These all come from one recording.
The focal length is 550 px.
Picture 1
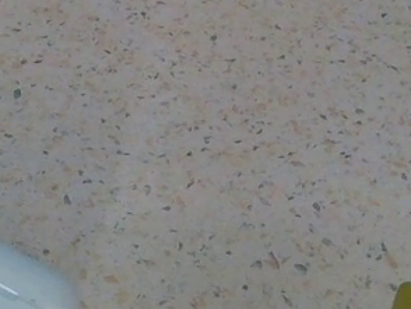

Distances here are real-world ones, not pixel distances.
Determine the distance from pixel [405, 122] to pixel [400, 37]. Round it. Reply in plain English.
Pixel [405, 122] and pixel [400, 37] are 2 inches apart.
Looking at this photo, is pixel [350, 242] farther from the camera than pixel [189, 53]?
No
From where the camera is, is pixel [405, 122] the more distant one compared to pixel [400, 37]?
No
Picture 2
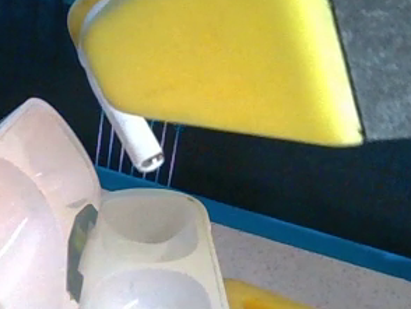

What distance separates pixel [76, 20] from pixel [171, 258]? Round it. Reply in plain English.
Taking depth into account, pixel [76, 20] and pixel [171, 258] are 2 inches apart.
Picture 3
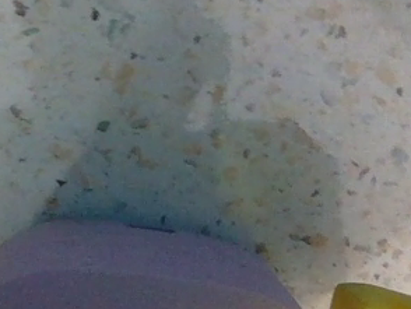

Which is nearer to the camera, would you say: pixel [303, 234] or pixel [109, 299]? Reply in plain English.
In the comparison between pixel [303, 234] and pixel [109, 299], the closer to the camera is pixel [109, 299].
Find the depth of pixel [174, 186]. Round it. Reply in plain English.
The distance from the camera to pixel [174, 186] is 4 inches.
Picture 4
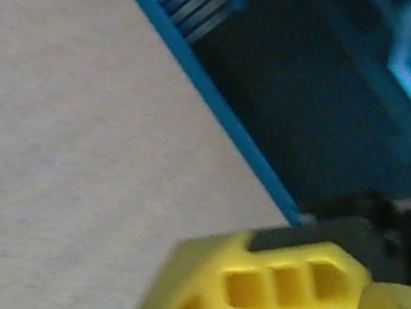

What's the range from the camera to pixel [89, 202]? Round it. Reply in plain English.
The range from the camera to pixel [89, 202] is 19 inches.
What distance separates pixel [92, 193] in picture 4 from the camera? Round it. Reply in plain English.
Along the camera's viewing axis, pixel [92, 193] in picture 4 is 19 inches out.
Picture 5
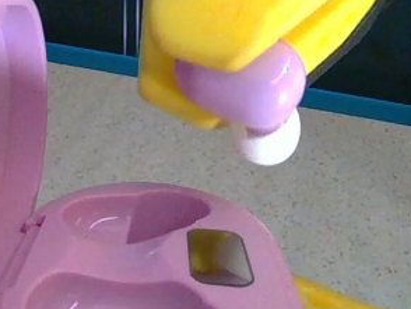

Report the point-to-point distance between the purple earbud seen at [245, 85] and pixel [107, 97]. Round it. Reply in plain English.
Straight-line distance, the purple earbud seen at [245, 85] to pixel [107, 97]: 23 inches.
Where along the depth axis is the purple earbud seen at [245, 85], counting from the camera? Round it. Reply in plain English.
The camera sees the purple earbud seen at [245, 85] at a depth of 3 inches.
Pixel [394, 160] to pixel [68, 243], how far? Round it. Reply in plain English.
Taking depth into account, pixel [394, 160] and pixel [68, 243] are 21 inches apart.
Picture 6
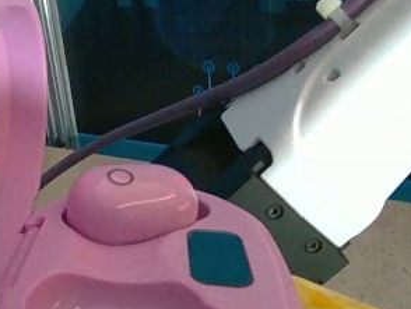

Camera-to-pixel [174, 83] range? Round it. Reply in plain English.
As far as I can tell, pixel [174, 83] is 32 inches from the camera.
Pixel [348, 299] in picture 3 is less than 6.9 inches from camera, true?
Yes
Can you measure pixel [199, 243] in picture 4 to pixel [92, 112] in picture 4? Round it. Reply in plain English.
Pixel [199, 243] in picture 4 and pixel [92, 112] in picture 4 sit about 15 inches from each other.
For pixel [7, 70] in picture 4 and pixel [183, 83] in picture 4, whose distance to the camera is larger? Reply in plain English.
Of pixel [7, 70] in picture 4 and pixel [183, 83] in picture 4, the more remote from the camera is pixel [183, 83] in picture 4.
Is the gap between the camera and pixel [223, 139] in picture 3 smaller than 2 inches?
No
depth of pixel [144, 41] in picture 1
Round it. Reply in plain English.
Pixel [144, 41] in picture 1 lies at roughly 10 inches from the camera.
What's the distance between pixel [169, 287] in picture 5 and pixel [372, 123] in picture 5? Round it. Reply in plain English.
The real-world distance between pixel [169, 287] in picture 5 and pixel [372, 123] in picture 5 is approximately 24 inches.
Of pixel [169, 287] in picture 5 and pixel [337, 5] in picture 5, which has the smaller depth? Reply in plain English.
Between pixel [337, 5] in picture 5 and pixel [169, 287] in picture 5, the nearer to the camera turns out to be pixel [169, 287] in picture 5.
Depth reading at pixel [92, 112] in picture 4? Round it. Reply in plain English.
As far as I can tell, pixel [92, 112] in picture 4 is 21 inches from the camera.
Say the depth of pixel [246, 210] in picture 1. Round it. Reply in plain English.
Pixel [246, 210] in picture 1 appears at a camera distance of 8 inches.
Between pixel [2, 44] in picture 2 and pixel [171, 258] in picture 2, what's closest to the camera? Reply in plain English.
Looking at pixel [2, 44] in picture 2 and pixel [171, 258] in picture 2, the camera sits closer to pixel [171, 258] in picture 2.
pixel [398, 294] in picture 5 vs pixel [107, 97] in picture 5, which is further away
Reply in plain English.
Of pixel [398, 294] in picture 5 and pixel [107, 97] in picture 5, the camera is farther from pixel [107, 97] in picture 5.
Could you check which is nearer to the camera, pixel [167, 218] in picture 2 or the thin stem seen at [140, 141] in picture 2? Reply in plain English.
Looking at pixel [167, 218] in picture 2 and the thin stem seen at [140, 141] in picture 2, what sits nearer the lens is pixel [167, 218] in picture 2.
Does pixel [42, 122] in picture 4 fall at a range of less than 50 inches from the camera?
Yes
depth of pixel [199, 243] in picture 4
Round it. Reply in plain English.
Pixel [199, 243] in picture 4 appears at a camera distance of 7 inches.
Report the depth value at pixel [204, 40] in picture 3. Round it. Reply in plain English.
Pixel [204, 40] in picture 3 appears at a camera distance of 4 inches.
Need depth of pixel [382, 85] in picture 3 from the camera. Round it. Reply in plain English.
Pixel [382, 85] in picture 3 has a depth from the camera of 4 inches.
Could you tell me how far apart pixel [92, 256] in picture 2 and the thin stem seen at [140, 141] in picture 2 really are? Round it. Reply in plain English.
Straight-line distance, pixel [92, 256] in picture 2 to the thin stem seen at [140, 141] in picture 2: 2 inches.
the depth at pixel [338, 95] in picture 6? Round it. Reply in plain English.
The camera is separated from pixel [338, 95] in picture 6 by 7 inches.
